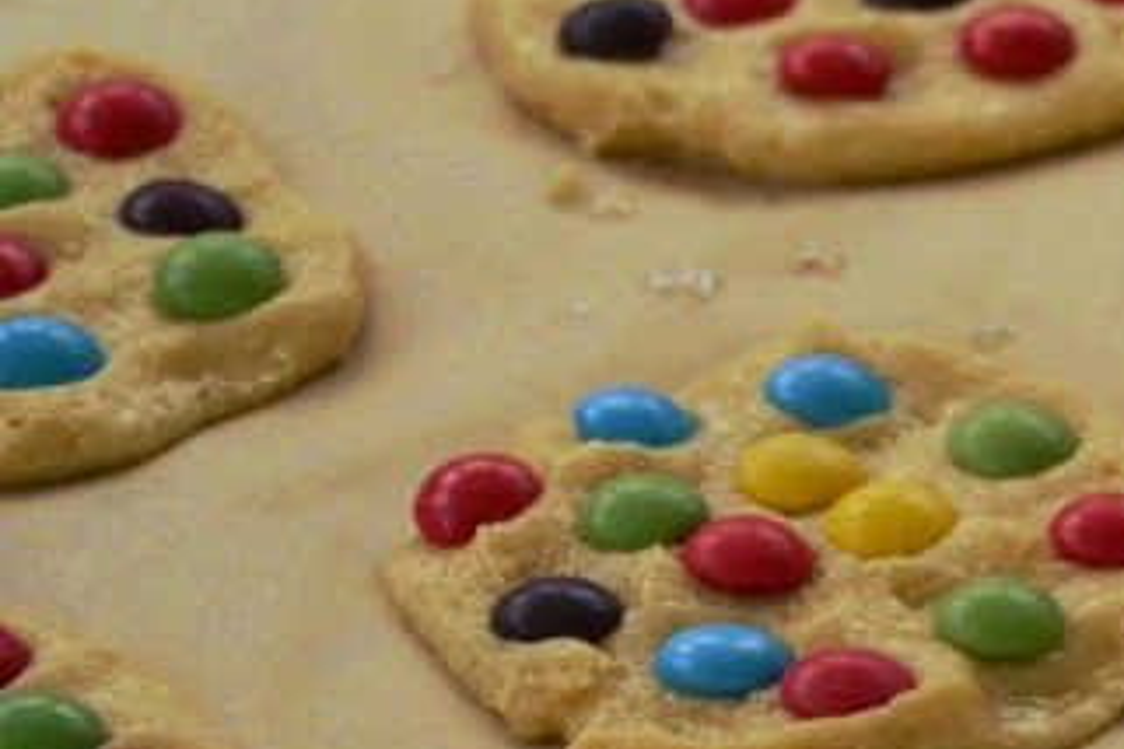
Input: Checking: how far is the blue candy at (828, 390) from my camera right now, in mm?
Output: The depth is 539 millimeters.
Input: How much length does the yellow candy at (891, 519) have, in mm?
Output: About 13 millimeters, I think.
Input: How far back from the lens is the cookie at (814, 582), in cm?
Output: 51.7 centimeters from the camera.
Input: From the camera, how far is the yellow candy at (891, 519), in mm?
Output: 520 millimeters, roughly.
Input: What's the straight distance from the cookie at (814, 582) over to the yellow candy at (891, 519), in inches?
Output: I get 0.4 inches.
